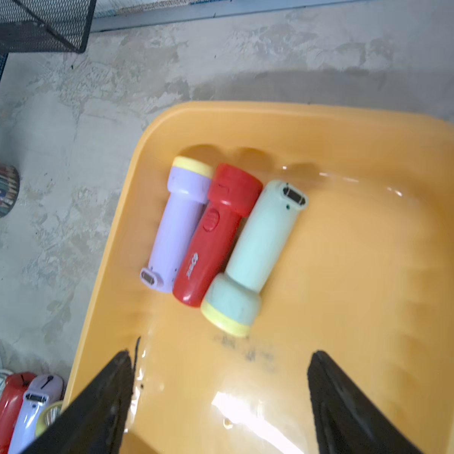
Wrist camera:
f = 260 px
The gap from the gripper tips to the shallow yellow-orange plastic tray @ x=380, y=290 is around 16 centimetres.
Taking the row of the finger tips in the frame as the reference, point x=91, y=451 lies below it.
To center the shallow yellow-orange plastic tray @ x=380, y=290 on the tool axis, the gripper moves 13 centimetres to the right and 5 centimetres down.
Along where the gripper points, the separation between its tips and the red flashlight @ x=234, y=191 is 14 centimetres.
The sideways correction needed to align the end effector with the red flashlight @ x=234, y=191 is 1 centimetre to the right.
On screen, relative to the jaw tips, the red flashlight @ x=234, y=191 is higher.
